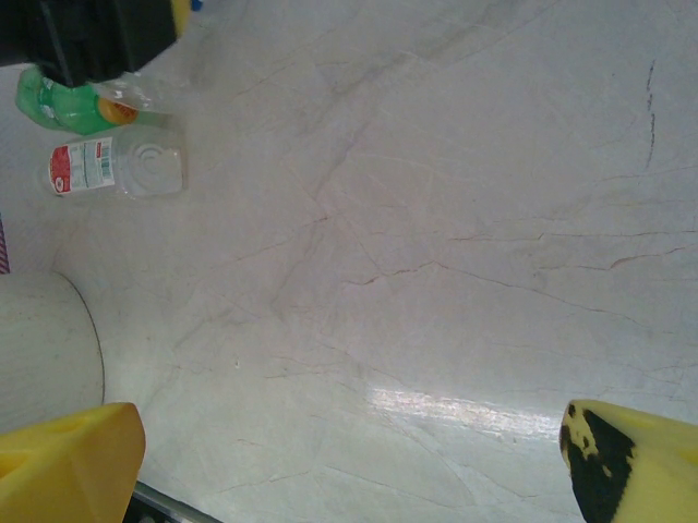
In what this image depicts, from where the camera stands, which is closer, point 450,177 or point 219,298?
point 450,177

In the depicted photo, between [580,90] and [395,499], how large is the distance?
269mm

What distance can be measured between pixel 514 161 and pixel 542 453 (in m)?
0.157

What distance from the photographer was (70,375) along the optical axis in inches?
19.12

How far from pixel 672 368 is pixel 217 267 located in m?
0.315

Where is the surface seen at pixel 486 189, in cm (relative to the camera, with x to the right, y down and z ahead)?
(7.7, -4.0, 23.0)

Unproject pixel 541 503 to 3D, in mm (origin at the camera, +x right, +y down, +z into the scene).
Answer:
(108, 132, 233)

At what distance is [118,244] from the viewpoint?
1.504ft

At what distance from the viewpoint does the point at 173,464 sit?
1.471 ft

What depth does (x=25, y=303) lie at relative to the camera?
481 millimetres

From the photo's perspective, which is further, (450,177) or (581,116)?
(450,177)

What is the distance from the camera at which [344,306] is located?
0.295 meters

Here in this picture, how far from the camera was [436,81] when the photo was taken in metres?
0.239

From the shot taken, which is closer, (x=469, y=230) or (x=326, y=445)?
(x=469, y=230)

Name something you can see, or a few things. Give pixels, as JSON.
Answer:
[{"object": "clear red-labelled bottle", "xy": [115, 166]}]

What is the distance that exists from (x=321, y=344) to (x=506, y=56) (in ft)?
0.703

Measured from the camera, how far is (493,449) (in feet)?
0.804

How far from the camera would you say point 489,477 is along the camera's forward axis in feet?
0.817
